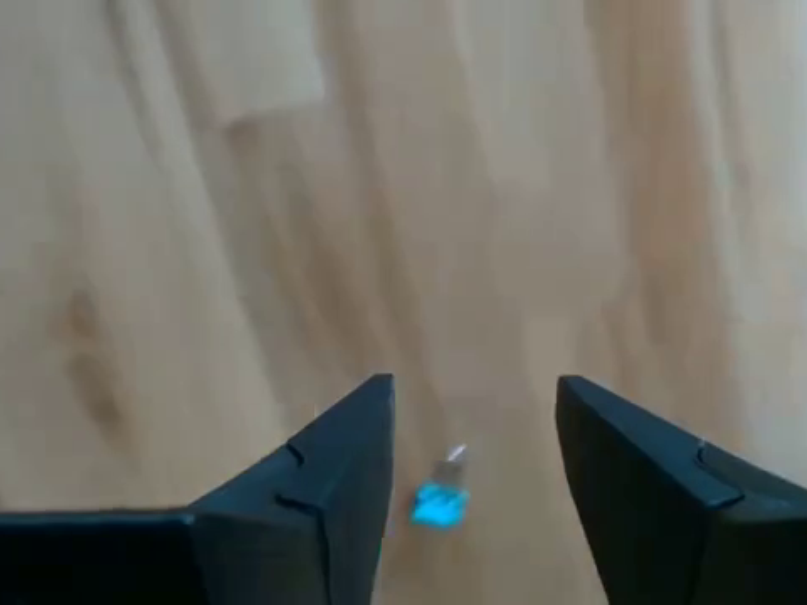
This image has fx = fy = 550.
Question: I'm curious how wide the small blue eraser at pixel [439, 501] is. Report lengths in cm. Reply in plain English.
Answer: A gripper closing on the small blue eraser at pixel [439, 501] needs an opening of about 1.6 cm.

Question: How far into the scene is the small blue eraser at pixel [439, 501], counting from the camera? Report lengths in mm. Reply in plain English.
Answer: The small blue eraser at pixel [439, 501] has a depth from the camera of 195 mm.

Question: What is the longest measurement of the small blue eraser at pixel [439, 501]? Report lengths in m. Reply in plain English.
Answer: The overall length of the small blue eraser at pixel [439, 501] works out to 0.030 m.

